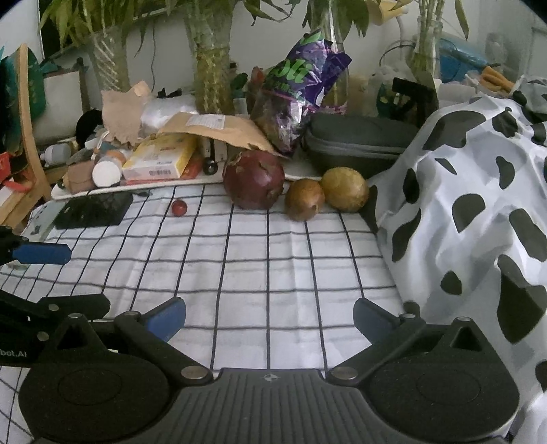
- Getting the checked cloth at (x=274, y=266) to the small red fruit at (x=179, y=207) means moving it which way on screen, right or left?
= left
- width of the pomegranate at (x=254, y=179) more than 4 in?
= No.
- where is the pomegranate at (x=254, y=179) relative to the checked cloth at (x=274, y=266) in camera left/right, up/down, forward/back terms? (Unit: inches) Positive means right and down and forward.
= (-0.9, -3.8, +1.0)
